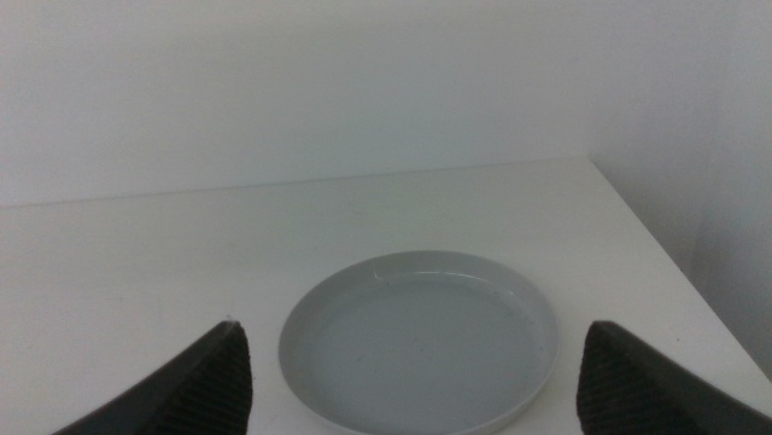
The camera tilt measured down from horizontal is 28°.
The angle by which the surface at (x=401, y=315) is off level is 2°.
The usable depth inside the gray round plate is 0.6 inches.
